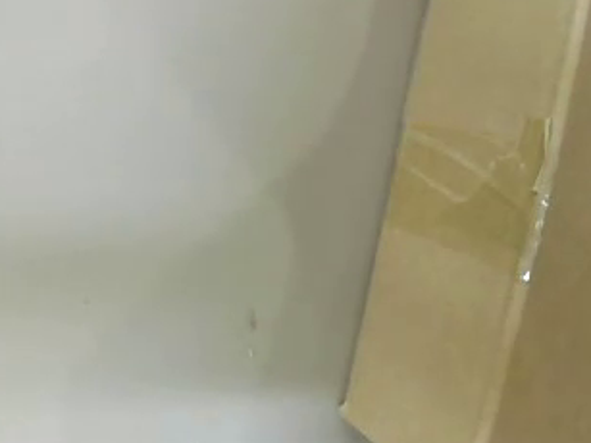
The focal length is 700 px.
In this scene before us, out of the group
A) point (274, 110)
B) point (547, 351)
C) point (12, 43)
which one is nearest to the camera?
point (547, 351)

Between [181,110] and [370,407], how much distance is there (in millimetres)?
153

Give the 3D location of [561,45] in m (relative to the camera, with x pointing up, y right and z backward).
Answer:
(0.060, 0.085, -0.213)

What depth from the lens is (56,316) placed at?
0.27m

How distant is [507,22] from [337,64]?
0.08m

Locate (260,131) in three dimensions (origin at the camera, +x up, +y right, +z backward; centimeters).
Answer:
(3.8, -1.5, -29.5)

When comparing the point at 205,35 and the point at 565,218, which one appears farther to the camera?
the point at 205,35

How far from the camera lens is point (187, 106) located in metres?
0.28

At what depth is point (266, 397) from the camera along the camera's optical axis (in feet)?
1.03

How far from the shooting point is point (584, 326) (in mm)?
161

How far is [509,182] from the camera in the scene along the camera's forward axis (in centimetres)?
23.3

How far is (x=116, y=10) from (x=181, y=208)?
3.36 inches

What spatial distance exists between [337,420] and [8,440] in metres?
0.16

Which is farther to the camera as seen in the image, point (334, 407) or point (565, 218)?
point (334, 407)

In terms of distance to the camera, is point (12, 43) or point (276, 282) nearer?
point (12, 43)

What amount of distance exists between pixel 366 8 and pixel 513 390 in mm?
183

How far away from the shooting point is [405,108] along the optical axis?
0.32 metres

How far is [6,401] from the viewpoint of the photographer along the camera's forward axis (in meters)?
0.27

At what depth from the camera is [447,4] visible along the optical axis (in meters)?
0.28

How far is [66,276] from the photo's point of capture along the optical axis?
0.886ft

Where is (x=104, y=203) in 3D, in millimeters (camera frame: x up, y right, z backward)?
(8, -76, -273)

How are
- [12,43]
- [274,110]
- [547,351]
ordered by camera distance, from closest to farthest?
[547,351]
[12,43]
[274,110]

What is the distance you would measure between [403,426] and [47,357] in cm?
15.0
